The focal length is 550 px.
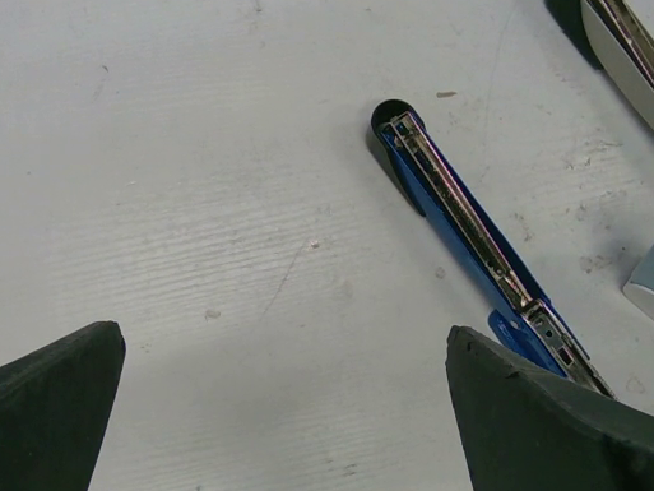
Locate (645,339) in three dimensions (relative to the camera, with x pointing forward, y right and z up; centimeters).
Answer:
(35.1, 20.0, -6.0)

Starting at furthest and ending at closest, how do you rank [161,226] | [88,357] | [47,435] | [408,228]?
1. [408,228]
2. [161,226]
3. [88,357]
4. [47,435]

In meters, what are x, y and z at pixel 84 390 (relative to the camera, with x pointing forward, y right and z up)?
(0.121, -0.055, -0.033)

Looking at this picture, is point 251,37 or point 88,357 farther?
point 251,37

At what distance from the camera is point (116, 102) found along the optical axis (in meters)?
0.317

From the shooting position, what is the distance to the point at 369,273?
0.329m

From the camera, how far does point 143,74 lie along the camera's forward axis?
12.63 inches

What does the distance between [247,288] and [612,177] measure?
24.0 cm

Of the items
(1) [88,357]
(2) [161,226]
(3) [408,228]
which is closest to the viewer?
(1) [88,357]

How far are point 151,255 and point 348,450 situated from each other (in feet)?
0.526

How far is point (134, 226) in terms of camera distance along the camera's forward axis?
1.020 ft

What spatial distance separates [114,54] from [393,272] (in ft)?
0.679

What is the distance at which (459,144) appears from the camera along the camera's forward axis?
1.134 feet

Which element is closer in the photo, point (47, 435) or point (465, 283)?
point (47, 435)

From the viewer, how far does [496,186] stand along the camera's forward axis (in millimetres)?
347

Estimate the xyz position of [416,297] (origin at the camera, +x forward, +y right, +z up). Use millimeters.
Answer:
(331, 53, -31)

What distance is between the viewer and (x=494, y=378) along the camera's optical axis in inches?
4.47

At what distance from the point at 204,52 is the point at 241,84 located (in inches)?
1.13

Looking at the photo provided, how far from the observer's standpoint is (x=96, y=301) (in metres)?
0.304

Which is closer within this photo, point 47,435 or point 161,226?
point 47,435

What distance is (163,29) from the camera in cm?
32.5

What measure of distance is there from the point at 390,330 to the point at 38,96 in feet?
0.801

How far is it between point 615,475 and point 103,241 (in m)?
0.290
